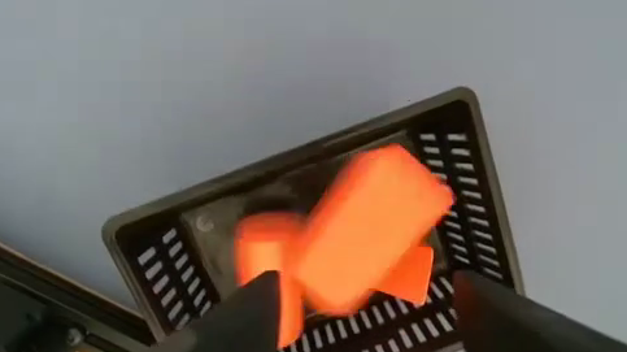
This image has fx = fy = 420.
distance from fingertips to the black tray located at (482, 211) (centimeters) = 10.2
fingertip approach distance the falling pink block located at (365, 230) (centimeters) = 5.5
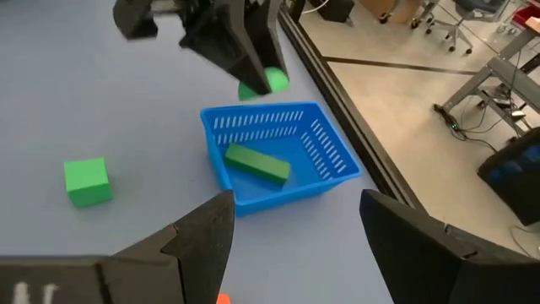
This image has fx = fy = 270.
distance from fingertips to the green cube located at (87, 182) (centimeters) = 19.6
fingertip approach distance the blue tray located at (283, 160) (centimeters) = 21.8
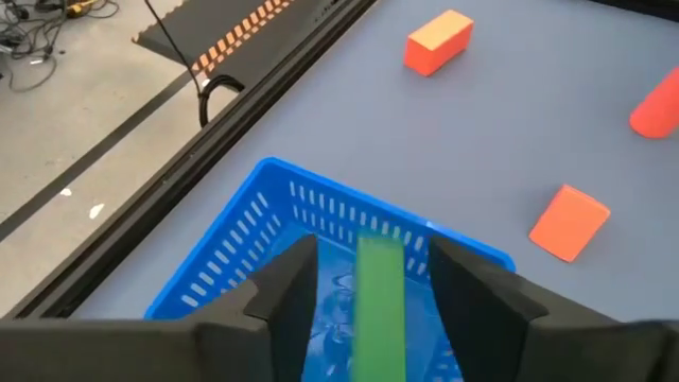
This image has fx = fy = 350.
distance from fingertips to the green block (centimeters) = 8.8
